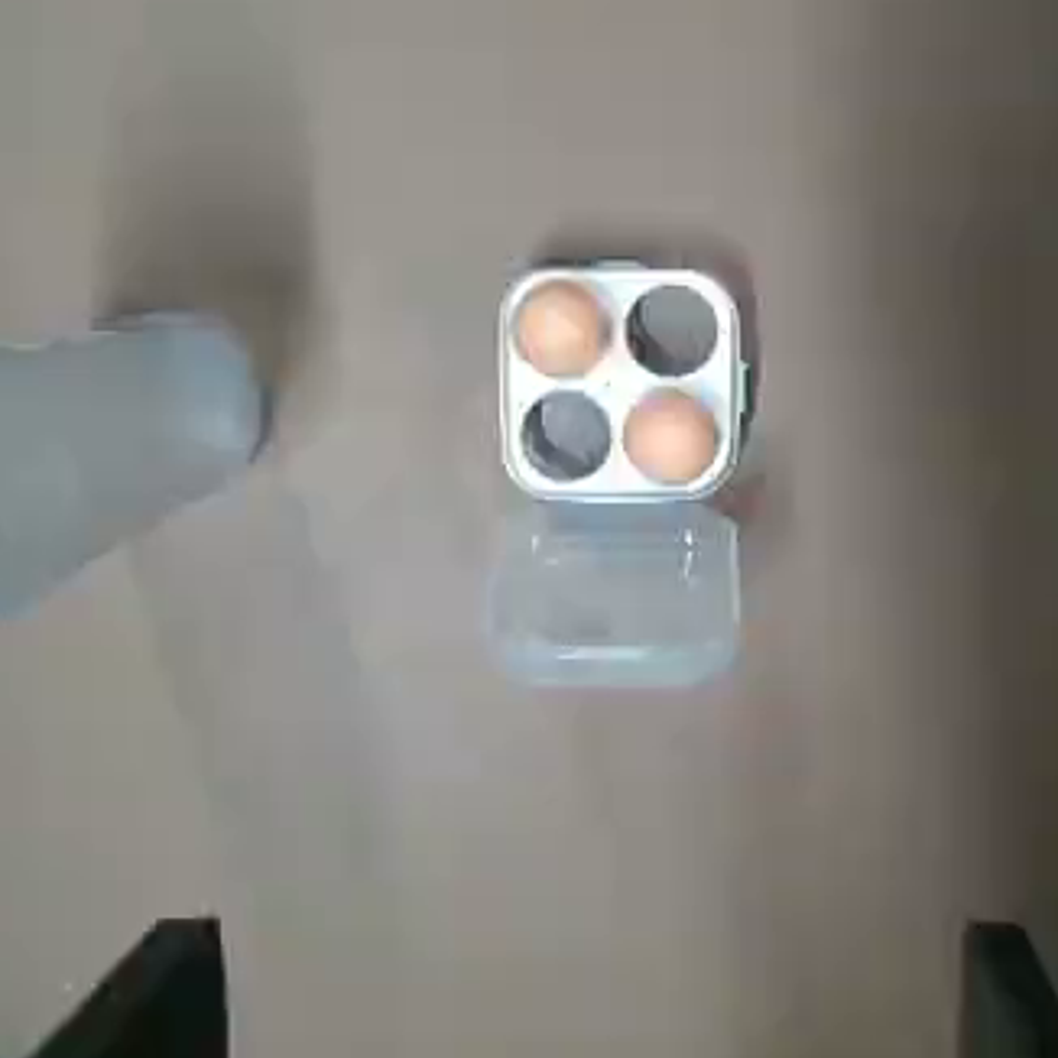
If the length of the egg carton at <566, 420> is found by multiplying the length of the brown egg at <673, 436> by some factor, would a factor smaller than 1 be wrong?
Yes.

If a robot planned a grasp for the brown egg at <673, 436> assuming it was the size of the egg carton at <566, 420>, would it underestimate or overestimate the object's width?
Overestimate.

